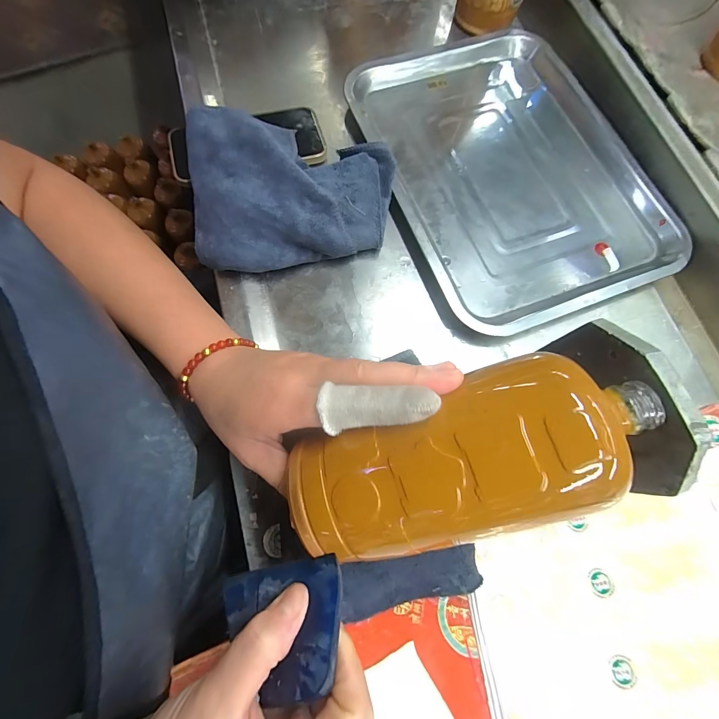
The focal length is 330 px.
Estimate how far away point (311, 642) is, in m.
0.171
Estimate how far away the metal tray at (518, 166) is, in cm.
36.0
